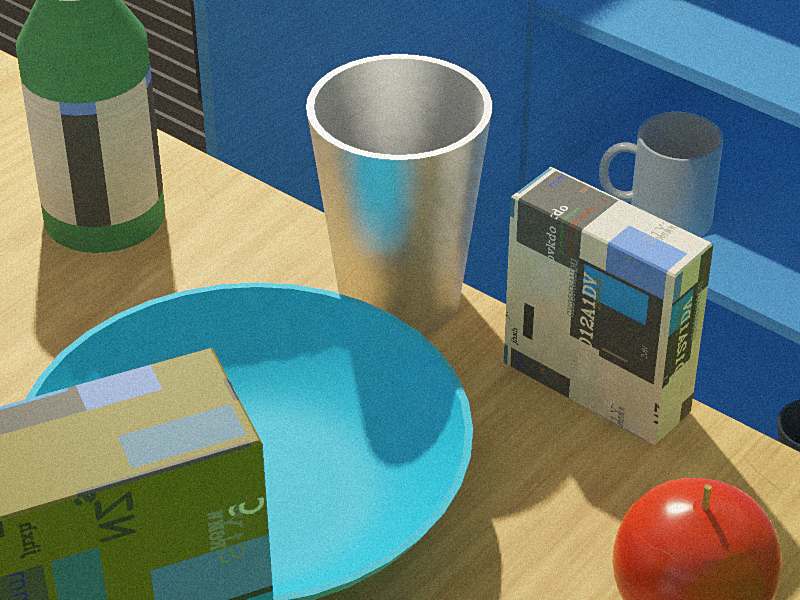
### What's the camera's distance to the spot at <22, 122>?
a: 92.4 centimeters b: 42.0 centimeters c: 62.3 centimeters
a

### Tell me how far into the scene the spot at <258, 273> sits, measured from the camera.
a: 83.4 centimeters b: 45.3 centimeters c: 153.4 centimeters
a

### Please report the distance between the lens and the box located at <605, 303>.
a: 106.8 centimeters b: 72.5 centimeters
b

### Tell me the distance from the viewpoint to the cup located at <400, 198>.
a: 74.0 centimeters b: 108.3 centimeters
a

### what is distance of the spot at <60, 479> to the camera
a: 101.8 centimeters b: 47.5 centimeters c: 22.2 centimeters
b

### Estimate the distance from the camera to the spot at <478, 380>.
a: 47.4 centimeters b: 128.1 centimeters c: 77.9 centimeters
c

